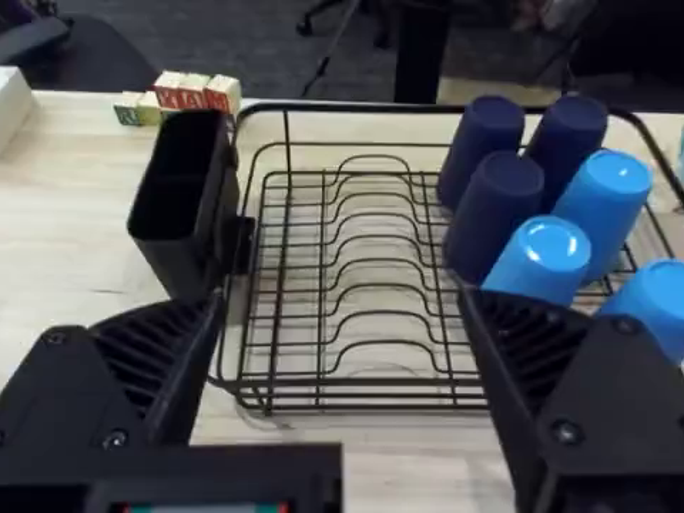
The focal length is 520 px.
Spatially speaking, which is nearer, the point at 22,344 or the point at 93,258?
the point at 22,344

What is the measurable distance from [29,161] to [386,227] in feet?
1.391

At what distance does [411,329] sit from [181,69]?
216.9 cm

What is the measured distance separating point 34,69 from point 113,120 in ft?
2.817

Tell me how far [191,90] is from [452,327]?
15.52 inches

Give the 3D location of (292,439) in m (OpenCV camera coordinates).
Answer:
(-0.039, 0.144, 0.412)

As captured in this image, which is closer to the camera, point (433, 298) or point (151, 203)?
point (151, 203)

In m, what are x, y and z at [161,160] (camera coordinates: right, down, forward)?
(-0.155, -0.083, 0.445)

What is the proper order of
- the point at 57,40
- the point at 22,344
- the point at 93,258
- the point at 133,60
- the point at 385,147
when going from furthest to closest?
the point at 133,60, the point at 57,40, the point at 385,147, the point at 93,258, the point at 22,344

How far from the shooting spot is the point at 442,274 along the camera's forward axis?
0.510 meters

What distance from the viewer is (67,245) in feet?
1.724

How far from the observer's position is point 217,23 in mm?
2536

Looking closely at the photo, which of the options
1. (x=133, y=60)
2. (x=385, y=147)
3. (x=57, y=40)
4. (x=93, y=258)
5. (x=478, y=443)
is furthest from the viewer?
(x=133, y=60)

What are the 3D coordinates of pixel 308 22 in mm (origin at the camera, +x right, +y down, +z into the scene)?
(-161, -1128, 2485)

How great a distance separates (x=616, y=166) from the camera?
43.0cm

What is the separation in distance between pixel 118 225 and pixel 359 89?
1.851 m

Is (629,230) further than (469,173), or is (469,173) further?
(469,173)

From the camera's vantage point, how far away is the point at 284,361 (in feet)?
1.473

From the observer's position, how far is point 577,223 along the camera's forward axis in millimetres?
445

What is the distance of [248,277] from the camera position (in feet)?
1.593

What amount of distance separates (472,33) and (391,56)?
45.9cm

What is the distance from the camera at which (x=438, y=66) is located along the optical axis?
1724 millimetres

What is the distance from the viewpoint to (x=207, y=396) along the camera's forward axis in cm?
43.1
